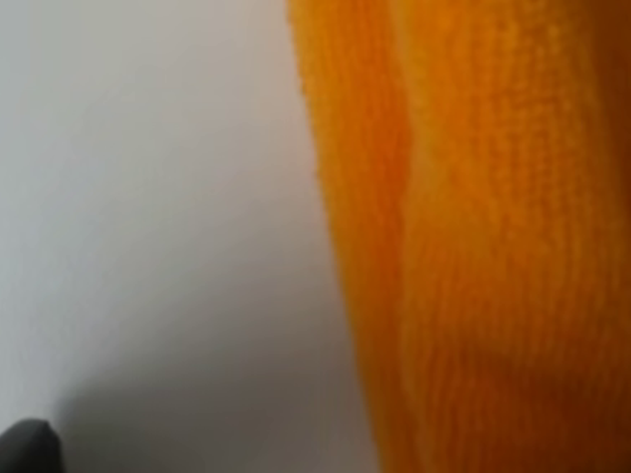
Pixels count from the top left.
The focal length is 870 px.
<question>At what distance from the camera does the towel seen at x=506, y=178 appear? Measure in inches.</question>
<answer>about 3.6 in</answer>
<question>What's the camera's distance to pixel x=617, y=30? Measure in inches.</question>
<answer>about 4.3 in</answer>
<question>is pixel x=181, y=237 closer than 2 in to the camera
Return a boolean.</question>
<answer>false</answer>
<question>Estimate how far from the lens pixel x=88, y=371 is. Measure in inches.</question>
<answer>about 4.7 in</answer>
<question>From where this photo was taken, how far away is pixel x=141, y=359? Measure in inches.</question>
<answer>about 4.7 in</answer>
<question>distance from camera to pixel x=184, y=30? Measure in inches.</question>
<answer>about 4.6 in</answer>
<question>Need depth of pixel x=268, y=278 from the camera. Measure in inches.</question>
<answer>about 4.7 in</answer>
